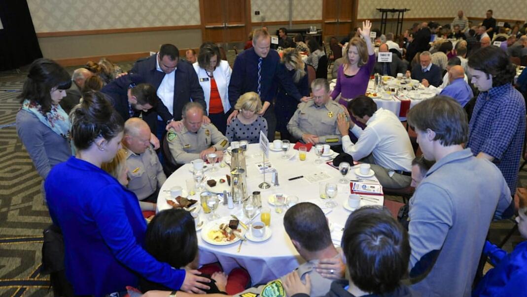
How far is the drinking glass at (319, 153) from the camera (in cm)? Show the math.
Edge pixels: (319, 144), (319, 163)
Actual size ≈ 19.8 cm
Size in pixels = 163 − 144 = 19 px
Focal length ≈ 360 px
Depth = focal length × actual size / size in pixels = 360 × 19.8 / 19 = 375.2 cm
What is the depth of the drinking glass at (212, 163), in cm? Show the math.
Edge pixels: (213, 153), (213, 171)
Actual size ≈ 17.7 cm
Size in pixels = 171 − 153 = 18 px
Depth = focal length × actual size / size in pixels = 360 × 17.7 / 18 = 354.0 cm
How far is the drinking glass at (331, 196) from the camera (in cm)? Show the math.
Edge pixels: (331, 182), (331, 207)
Actual size ≈ 19.4 cm
Size in pixels = 207 − 182 = 25 px
Depth = focal length × actual size / size in pixels = 360 × 19.4 / 25 = 279.4 cm
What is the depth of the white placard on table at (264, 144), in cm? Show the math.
Edge pixels: (261, 131), (267, 158)
Actual size ≈ 25.3 cm
Size in pixels = √((267 − 261)² + (158 − 131)²) = 28 px
Depth = focal length × actual size / size in pixels = 360 × 25.3 / 28 = 325.3 cm
